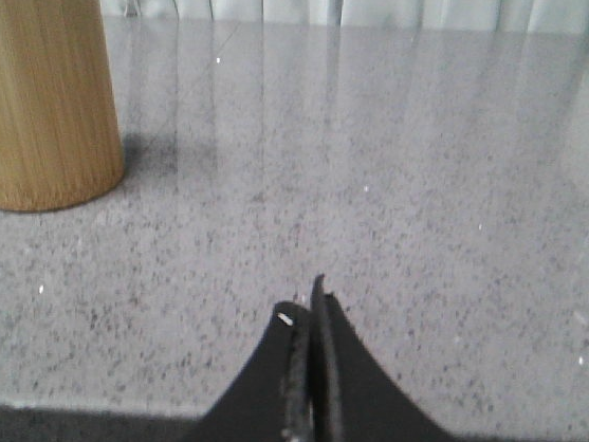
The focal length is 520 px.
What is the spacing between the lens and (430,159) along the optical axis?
35.6 cm

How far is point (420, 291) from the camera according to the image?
0.774ft

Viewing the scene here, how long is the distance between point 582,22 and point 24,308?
75.3 centimetres

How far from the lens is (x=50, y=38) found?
0.808 feet

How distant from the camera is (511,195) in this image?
31.4 cm

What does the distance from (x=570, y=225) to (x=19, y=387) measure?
0.272 meters

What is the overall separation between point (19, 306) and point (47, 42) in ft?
0.402

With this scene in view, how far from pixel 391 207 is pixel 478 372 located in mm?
121

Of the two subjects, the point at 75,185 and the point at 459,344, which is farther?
the point at 75,185

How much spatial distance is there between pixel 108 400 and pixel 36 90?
0.510 ft

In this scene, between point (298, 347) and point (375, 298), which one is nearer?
point (298, 347)

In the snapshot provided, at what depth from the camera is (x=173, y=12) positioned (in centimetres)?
72.0

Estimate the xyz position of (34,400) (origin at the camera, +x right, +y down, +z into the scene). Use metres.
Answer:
(-0.089, 0.061, 0.184)

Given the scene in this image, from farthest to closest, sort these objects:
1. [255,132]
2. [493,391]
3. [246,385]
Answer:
[255,132] → [493,391] → [246,385]

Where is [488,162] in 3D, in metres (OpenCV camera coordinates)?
(0.131, -0.040, 0.353)

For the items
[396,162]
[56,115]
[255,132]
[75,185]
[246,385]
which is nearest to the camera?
[246,385]

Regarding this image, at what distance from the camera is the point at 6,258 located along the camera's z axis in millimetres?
249

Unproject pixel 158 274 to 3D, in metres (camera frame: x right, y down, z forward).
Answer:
(-0.063, 0.024, 0.242)

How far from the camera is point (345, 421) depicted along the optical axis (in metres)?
0.071

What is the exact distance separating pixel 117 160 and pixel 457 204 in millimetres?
201

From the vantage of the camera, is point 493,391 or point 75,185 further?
point 75,185

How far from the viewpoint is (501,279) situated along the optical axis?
245mm

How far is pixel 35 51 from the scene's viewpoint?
245 millimetres
